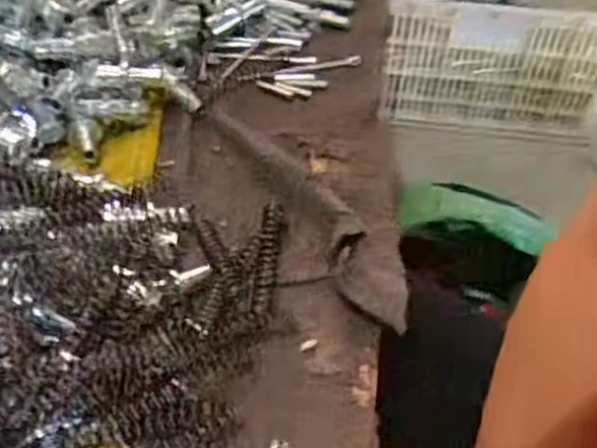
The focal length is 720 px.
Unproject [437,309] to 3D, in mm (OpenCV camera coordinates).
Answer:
(185, 115, 966)

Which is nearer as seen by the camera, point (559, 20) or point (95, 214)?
point (95, 214)

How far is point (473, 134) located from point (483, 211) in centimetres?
61.8

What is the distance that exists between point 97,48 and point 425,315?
62.2 centimetres

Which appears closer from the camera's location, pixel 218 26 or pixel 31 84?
pixel 31 84

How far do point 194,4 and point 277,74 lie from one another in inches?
3.32

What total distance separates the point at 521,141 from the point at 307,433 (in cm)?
113.9

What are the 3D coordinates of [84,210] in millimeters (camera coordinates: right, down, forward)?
(-119, -7, 394)

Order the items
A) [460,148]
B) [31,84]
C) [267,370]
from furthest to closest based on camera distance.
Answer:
[460,148]
[31,84]
[267,370]

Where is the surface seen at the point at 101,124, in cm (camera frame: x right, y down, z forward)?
(-13.0, -6.5, 47.1)

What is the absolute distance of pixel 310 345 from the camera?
376mm

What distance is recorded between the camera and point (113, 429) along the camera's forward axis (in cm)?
32.8

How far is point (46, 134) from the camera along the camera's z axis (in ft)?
1.536

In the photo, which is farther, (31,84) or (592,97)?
(592,97)

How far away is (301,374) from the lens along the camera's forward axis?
0.366m

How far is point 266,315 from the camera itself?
38.0 cm

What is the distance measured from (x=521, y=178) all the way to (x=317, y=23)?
38.15 inches

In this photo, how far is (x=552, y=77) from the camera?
1.263 meters

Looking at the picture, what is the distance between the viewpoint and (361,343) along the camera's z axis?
1.257 feet

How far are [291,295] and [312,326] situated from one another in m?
0.022

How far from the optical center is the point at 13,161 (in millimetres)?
397

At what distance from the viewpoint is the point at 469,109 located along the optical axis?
4.393 feet

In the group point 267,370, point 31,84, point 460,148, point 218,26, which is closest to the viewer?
point 267,370
